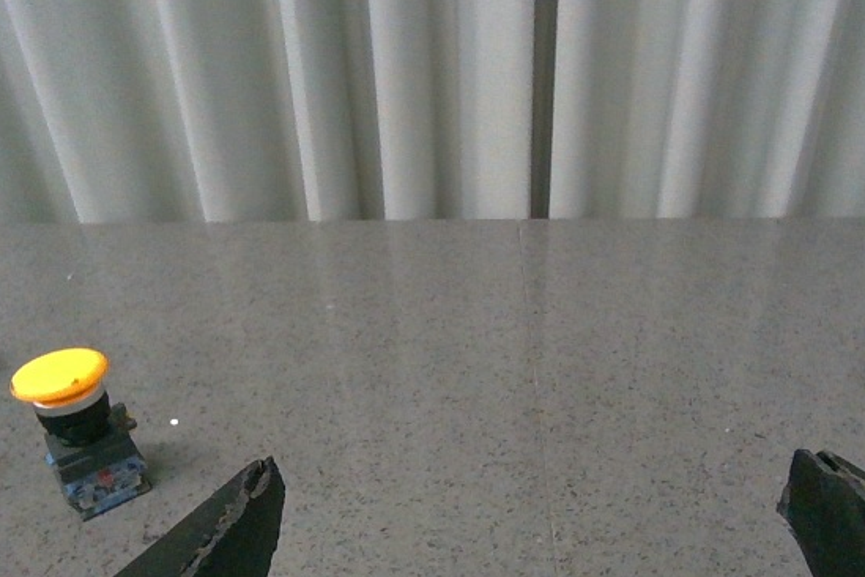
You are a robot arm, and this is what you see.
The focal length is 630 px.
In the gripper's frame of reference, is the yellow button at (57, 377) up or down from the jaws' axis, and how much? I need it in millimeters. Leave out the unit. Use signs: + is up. -86
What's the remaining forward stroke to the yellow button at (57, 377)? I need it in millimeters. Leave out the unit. 154
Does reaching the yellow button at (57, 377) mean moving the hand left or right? left
